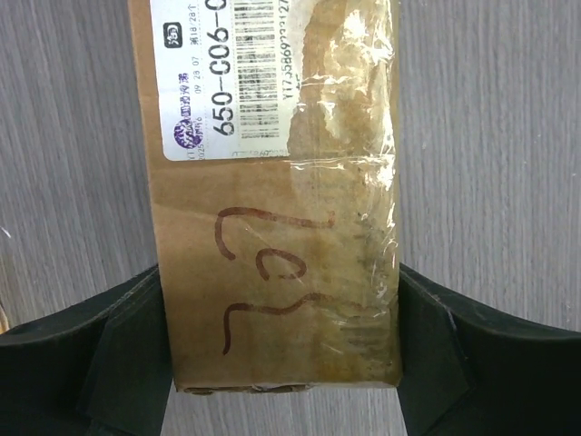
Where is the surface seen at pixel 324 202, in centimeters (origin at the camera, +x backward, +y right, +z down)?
(-10.0, 0.9, -0.5)

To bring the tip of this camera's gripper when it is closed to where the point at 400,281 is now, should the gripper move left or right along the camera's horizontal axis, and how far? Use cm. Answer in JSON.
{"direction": "right", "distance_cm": 3.9}

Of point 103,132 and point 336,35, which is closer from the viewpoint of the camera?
point 336,35

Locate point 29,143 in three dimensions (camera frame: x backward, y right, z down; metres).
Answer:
(-0.172, -0.128, -0.038)

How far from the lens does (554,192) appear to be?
0.174m

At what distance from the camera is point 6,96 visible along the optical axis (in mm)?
169

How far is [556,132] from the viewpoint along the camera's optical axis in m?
0.169

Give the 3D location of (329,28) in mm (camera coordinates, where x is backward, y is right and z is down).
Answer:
(-95, 10, -51)

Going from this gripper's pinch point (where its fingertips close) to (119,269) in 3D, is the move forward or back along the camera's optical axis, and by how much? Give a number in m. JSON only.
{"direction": "forward", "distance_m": 0.033}

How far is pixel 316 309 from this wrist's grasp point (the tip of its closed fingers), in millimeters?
47

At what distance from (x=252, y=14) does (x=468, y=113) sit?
0.120m

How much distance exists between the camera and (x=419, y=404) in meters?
0.102

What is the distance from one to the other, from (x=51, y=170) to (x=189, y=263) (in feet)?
0.392

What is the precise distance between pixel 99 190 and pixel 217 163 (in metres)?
0.106

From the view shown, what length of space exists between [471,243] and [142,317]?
15.5 centimetres

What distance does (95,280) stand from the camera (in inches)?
7.21

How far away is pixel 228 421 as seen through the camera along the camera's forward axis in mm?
196

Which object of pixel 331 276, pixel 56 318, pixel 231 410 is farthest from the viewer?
pixel 231 410

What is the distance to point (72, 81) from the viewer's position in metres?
0.167

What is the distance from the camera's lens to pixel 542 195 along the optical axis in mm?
174

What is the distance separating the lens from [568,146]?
17.0 cm

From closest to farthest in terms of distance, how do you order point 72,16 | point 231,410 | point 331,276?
point 331,276 → point 72,16 → point 231,410

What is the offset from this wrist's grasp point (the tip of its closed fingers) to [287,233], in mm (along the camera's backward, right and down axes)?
(47, 2, -14)

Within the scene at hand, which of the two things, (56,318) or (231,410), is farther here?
(231,410)

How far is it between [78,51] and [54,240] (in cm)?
9.3

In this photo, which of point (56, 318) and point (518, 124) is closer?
point (56, 318)
